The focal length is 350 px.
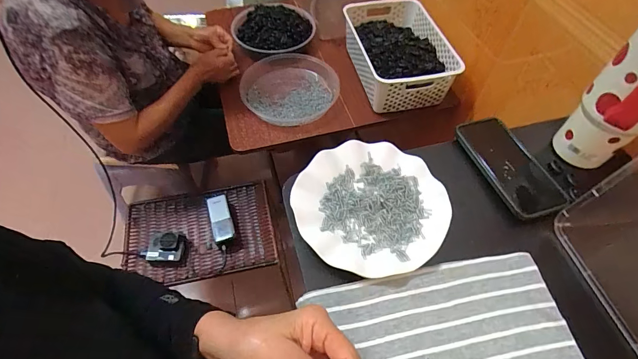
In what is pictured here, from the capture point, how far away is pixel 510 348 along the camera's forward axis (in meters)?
0.351

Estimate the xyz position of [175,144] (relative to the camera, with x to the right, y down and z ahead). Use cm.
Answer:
(-39.5, -9.7, 95.4)

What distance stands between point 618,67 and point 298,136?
0.567 m

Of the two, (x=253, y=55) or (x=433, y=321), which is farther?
(x=253, y=55)

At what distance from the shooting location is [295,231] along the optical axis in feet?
1.373

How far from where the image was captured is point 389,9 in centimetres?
93.8

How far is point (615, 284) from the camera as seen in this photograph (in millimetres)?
479

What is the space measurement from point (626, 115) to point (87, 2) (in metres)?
0.877

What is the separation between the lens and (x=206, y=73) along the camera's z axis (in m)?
0.828

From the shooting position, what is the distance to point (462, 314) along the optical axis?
1.214 feet

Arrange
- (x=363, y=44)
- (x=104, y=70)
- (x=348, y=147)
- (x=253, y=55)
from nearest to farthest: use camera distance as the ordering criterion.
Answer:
(x=348, y=147) → (x=104, y=70) → (x=363, y=44) → (x=253, y=55)

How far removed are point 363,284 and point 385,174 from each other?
0.492 ft

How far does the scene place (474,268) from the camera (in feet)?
1.302

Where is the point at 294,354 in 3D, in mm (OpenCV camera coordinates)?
(-19, 138, 274)

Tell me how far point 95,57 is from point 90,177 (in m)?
0.446

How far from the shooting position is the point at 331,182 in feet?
1.477

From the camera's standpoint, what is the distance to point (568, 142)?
47.8 cm

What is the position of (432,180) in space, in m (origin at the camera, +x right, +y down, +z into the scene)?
(0.146, 0.002, 0.445)

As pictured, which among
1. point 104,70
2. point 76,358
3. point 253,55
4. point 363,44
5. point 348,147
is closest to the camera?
point 76,358

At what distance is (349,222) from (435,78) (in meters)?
0.480

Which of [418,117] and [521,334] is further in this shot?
[418,117]

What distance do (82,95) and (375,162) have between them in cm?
60.6

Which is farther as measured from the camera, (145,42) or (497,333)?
(145,42)
